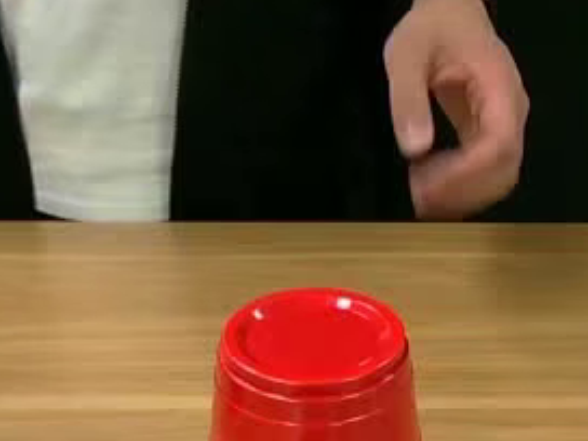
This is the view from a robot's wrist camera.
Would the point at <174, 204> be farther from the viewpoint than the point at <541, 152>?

No

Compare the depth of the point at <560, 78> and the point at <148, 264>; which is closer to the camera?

The point at <148, 264>

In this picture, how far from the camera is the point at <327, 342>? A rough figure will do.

0.27 meters

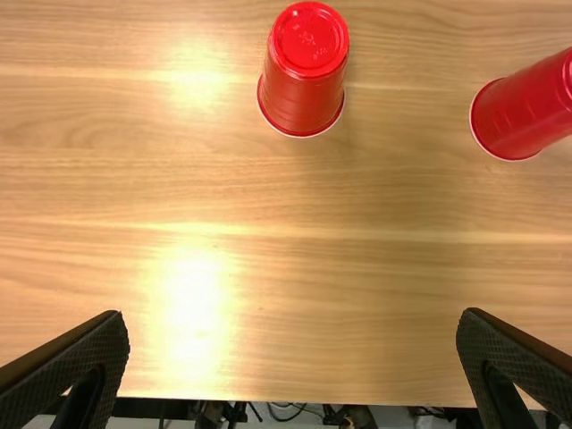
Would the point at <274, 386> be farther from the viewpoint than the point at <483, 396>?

Yes

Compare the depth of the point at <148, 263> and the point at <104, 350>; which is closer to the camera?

The point at <104, 350>

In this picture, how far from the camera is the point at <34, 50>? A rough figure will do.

0.37 meters

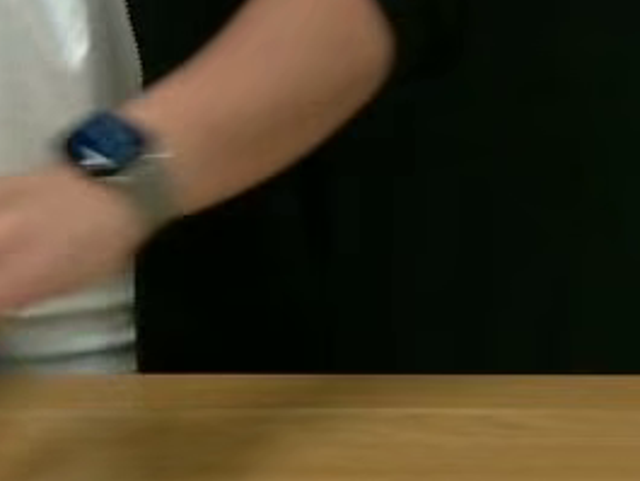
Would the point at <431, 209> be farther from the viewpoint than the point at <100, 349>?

Yes

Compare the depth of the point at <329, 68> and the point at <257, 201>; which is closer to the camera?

The point at <329, 68>

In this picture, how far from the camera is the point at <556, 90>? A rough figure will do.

0.79 meters

